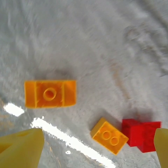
Q: How far sideways must you move the gripper to be aligned with the red brick seen at column 141, row 132? Use a full sentence.
A: Measured sideways from the fingers, the position of the red brick seen at column 141, row 132 is 6.2 cm right.
Q: am I lined up on the smaller orange brick seen at column 109, row 131 to within 4 cm
Return a boolean.
A: False
Q: distance from camera to the red brick seen at column 141, row 132? Use a full sentence.
A: Along the camera's viewing axis, the red brick seen at column 141, row 132 is 19.9 cm out.
Q: Along the direction of approach, how far does the upturned orange brick seen at column 49, row 93 lie ahead of the tips? Use a full sentence.
A: The approach-axis offset between the TCP and the upturned orange brick seen at column 49, row 93 is 7.0 cm.
Q: Say whether the arm needs to shift left or right to align with the upturned orange brick seen at column 49, row 93. Use a full sentence.
A: The upturned orange brick seen at column 49, row 93 lies to the gripper's left.
